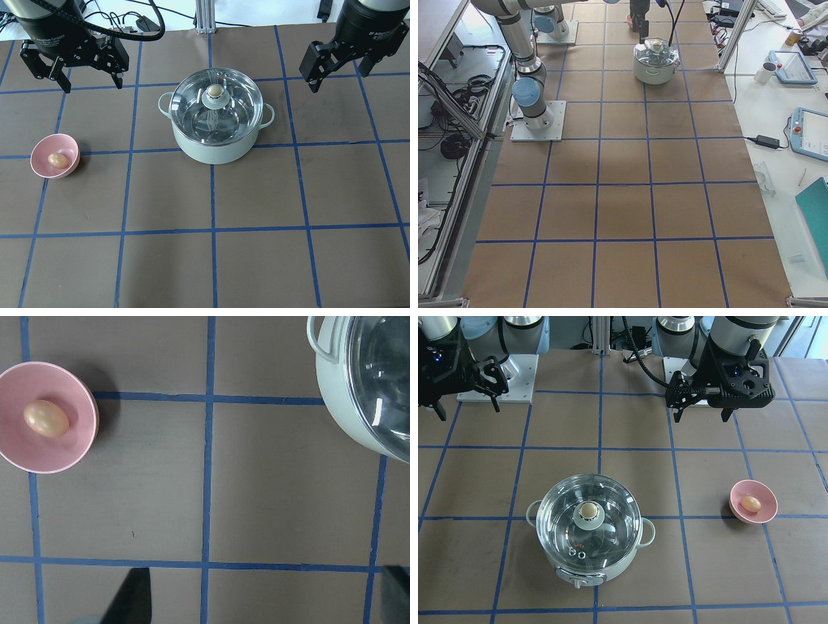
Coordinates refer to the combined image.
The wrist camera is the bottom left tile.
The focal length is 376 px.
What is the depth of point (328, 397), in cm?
44.5
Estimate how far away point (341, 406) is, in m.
0.420
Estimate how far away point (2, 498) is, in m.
0.526
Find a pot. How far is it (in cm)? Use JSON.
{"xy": [335, 386], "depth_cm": 40.8}
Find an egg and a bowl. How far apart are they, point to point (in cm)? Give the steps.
Egg: at (47, 418), depth ≈ 47.9 cm
Bowl: at (20, 457), depth ≈ 46.5 cm
Difference in the image plane ≈ 5.6 cm
Depth difference = 47.9 - 46.5 = 1.4 cm
Distance = √(difference in the image plane² + depth difference²) = √(5.6² + 1.4²) = 5.8 cm
